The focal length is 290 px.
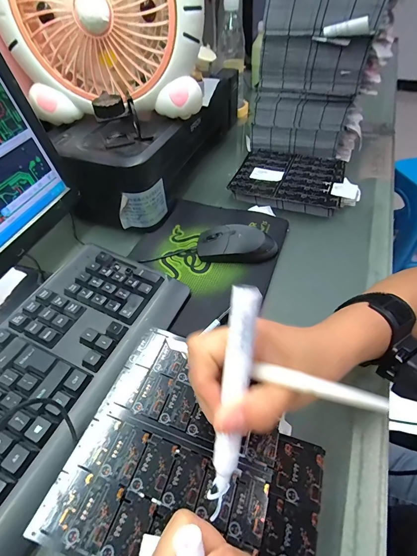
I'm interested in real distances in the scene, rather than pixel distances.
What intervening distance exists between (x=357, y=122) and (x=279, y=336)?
58.5 centimetres

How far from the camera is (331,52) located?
1.549ft

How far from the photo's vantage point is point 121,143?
0.41 m

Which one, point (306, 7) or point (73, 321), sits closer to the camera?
point (73, 321)

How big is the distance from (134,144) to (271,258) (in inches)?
9.96

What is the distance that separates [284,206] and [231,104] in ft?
1.15

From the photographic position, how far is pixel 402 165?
133.2 cm

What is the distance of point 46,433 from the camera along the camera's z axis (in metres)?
0.26

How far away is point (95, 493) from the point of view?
0.658 feet

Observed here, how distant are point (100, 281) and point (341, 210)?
40.5 cm

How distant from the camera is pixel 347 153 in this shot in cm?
63.3

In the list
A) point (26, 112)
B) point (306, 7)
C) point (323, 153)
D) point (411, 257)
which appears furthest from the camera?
point (411, 257)

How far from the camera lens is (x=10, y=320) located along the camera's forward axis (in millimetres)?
323

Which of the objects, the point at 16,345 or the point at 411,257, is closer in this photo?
the point at 16,345

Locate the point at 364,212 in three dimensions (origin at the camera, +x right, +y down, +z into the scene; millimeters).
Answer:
(264, -112, 500)

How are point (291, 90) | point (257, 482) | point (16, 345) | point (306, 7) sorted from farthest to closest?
point (291, 90) > point (306, 7) > point (16, 345) > point (257, 482)

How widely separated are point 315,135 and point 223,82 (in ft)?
0.73

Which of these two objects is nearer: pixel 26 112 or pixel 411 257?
pixel 26 112

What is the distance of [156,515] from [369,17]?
0.62 meters

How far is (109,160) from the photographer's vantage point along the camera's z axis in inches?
15.75

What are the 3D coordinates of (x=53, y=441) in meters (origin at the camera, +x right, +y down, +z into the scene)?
(-0.136, 0.143, 0.258)

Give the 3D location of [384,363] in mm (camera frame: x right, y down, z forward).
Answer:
(160, 77, 266)

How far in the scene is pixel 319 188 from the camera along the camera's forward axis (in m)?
0.50
